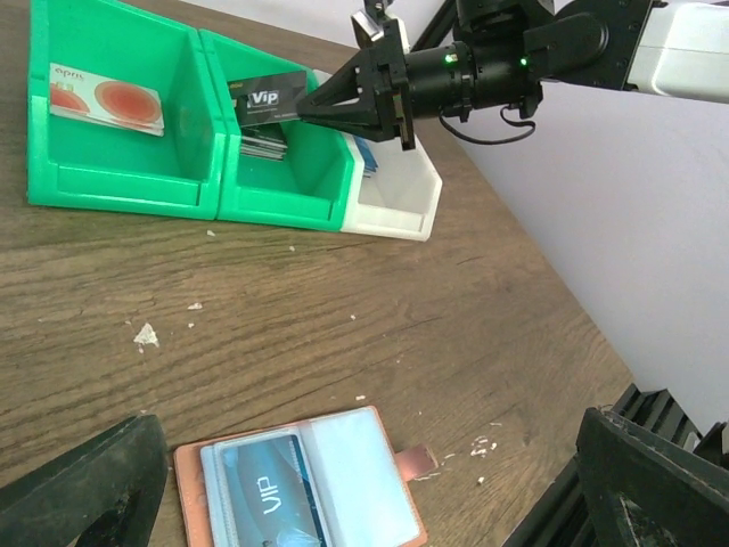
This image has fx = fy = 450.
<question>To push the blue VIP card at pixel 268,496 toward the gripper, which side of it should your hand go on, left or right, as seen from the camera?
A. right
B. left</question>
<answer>B.</answer>
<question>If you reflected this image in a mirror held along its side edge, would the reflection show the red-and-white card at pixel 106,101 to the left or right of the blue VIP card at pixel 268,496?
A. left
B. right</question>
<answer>B.</answer>
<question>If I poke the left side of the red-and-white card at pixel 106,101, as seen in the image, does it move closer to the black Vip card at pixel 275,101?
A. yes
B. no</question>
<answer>A.</answer>
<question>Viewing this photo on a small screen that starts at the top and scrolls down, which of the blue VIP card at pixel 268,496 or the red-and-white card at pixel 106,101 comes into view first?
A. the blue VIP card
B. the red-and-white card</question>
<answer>B.</answer>
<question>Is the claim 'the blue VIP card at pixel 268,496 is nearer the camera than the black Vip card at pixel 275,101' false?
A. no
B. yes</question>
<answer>A.</answer>
